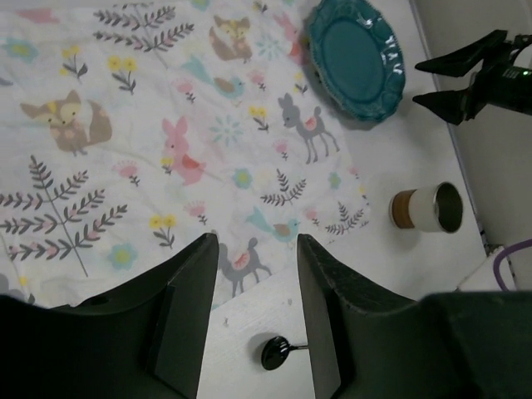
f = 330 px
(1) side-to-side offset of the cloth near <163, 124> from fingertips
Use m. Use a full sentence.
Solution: The side-to-side move that centers the gripper on the cloth near <163, 124> is 0.108 m left.
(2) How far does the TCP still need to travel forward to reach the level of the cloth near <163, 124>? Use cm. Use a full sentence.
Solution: The cloth near <163, 124> lies ahead of the gripper tips, along the gripper axis, by 20.9 cm.
